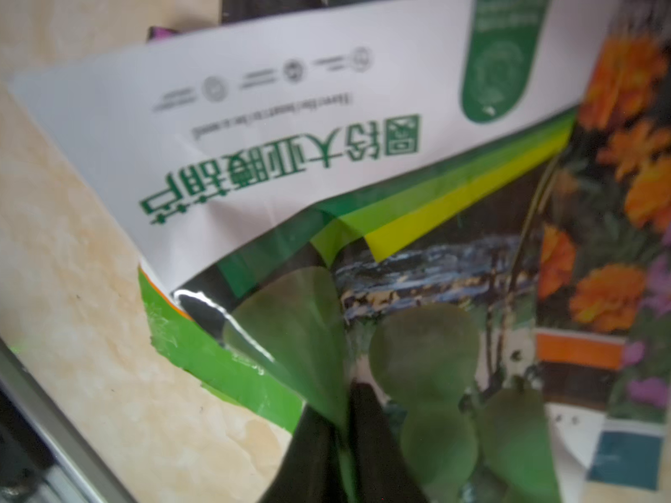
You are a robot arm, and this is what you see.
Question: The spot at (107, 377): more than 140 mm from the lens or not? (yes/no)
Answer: Yes

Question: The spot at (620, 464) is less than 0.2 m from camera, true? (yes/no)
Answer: Yes

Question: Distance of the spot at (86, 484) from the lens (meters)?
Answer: 0.215 m

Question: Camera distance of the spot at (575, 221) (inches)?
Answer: 3.6 in

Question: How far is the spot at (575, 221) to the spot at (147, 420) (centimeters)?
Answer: 25.1 cm

